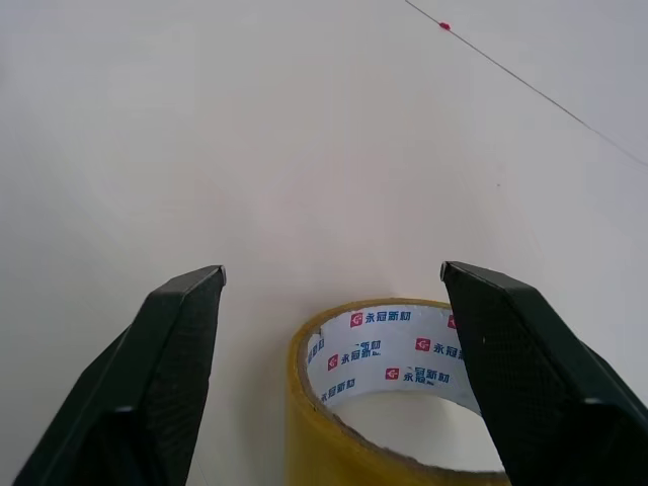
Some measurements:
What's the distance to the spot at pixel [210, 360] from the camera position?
I'd say 8.6 cm.
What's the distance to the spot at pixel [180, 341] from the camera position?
I'd say 6.8 cm.
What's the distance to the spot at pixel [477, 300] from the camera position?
I'd say 8.3 cm.
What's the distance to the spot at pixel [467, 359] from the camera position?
I'd say 8.7 cm.
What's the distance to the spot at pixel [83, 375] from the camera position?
I'd say 6.1 cm.
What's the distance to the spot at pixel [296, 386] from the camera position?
I'd say 9.7 cm.
